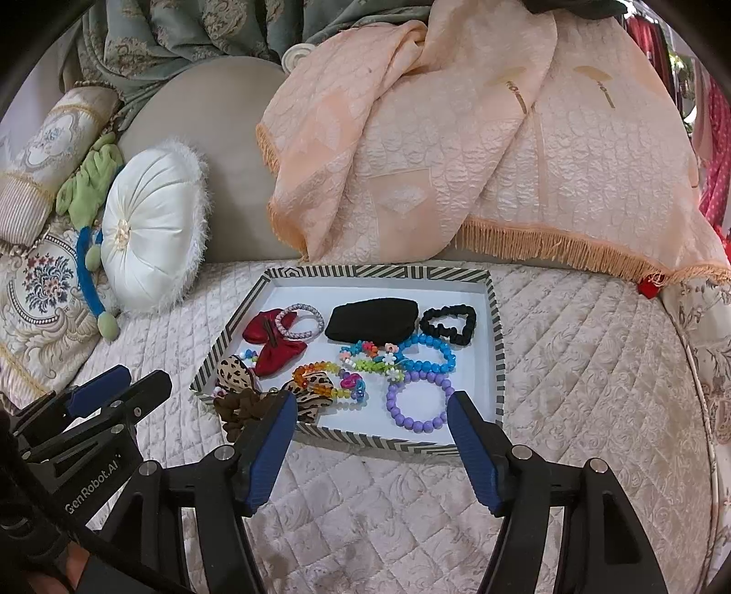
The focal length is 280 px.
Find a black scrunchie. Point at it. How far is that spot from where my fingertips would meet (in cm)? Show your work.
Where the fingertips would meet: at (370, 401), depth ≈ 12.9 cm
Black scrunchie: at (463, 339), depth ≈ 29.9 cm
Forward = object depth − fingertip depth = 29.9 − 12.9 = 17.0 cm
Right of the fingertips ≈ 10.4 cm
Down from the fingertips ≈ -2.0 cm
Distance = √(forward² + right² + down²) = √(17.0² + 10.4² + (-2.0)²) = 20.0 cm
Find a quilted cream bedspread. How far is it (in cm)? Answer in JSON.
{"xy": [600, 380], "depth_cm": 23.3}
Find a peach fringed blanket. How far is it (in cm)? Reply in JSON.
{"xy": [511, 130], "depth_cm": 26.0}
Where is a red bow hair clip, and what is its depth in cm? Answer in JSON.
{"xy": [278, 351], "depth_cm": 32.3}
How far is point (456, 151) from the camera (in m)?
0.302
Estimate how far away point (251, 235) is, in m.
0.541
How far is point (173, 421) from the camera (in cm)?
29.2
